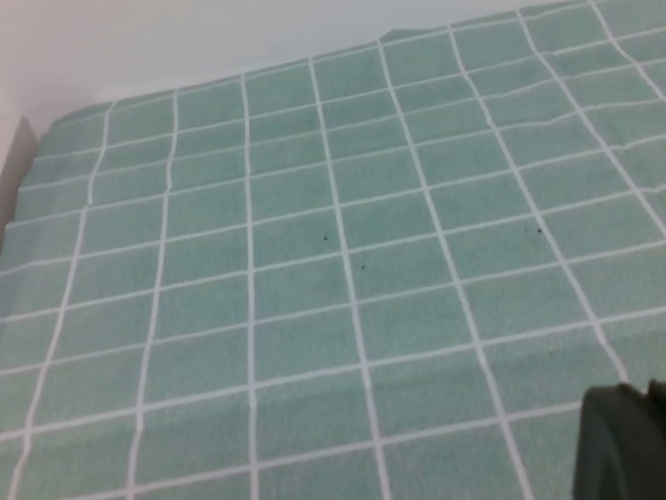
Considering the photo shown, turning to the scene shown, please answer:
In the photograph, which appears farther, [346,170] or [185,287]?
[346,170]

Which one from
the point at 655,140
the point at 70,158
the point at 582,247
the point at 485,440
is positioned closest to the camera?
the point at 485,440

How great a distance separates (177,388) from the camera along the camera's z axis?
0.366m

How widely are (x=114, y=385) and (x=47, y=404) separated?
3.1 cm

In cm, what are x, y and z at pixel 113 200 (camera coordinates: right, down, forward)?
(-13.5, -3.1, 50.3)

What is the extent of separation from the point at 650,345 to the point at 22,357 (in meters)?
0.291

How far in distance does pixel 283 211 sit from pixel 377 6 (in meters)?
0.204

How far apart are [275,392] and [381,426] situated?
52mm

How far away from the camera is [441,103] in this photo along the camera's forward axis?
514 mm

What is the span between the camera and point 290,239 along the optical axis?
436 mm

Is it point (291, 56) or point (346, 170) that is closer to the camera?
point (346, 170)

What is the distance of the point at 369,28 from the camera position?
59.0 centimetres

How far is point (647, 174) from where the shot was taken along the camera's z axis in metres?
0.418

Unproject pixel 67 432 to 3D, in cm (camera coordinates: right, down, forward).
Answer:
(-11.6, 8.0, 36.0)

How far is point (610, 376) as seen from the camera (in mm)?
322

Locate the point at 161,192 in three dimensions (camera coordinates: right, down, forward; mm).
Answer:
(-105, -35, 500)

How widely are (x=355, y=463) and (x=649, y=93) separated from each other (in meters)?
0.302

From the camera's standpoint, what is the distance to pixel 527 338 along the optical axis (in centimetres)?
34.5

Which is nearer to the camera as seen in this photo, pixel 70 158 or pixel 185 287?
pixel 185 287

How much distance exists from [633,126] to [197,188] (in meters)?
0.254

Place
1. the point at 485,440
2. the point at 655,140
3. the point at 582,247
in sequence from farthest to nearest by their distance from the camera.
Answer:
the point at 655,140, the point at 582,247, the point at 485,440

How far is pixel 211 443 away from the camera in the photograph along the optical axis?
0.338 metres

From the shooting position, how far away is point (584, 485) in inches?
4.45
